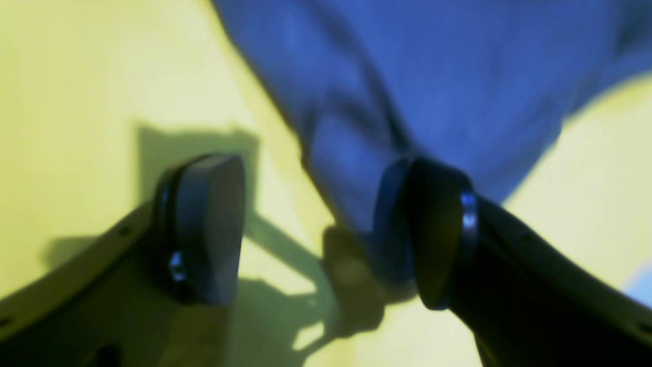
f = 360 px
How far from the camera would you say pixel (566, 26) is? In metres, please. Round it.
0.16
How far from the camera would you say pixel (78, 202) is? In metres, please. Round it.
0.11
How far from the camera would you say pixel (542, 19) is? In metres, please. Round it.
0.15
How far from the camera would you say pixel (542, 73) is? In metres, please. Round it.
0.16
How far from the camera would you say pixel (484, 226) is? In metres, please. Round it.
0.08
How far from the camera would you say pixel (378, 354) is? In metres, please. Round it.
0.19
